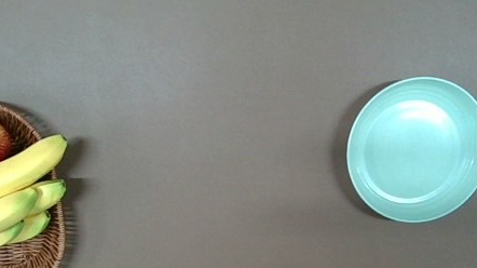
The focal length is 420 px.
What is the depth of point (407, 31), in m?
0.559
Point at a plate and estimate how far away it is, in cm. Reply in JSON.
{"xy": [420, 136], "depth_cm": 58.3}
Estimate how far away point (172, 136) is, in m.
0.582
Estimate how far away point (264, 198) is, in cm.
60.1
